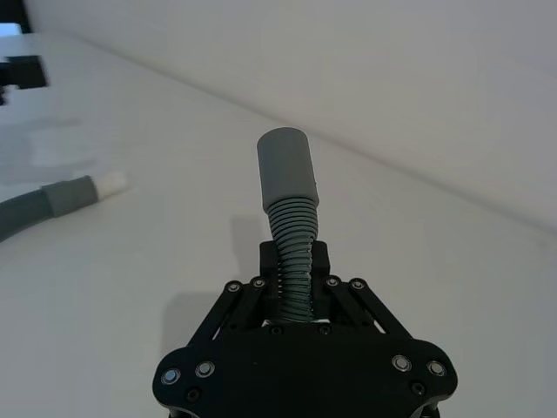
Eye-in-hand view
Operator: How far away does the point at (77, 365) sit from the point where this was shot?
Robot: 0.245 m
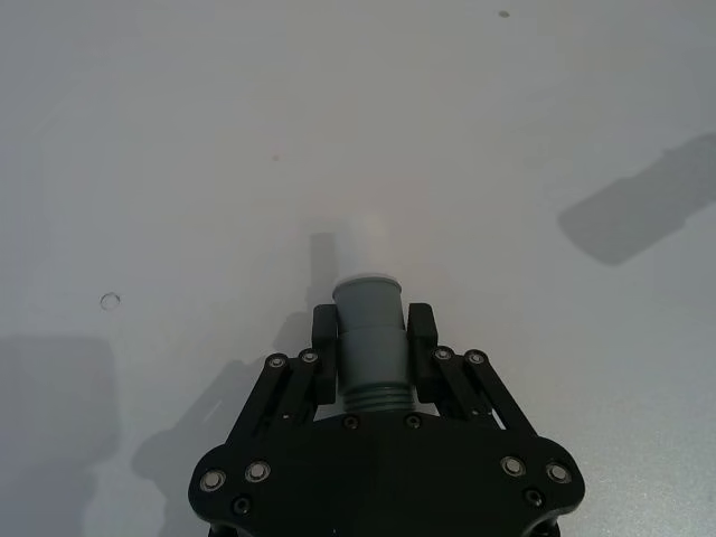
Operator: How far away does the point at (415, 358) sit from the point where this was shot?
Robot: 0.157 m
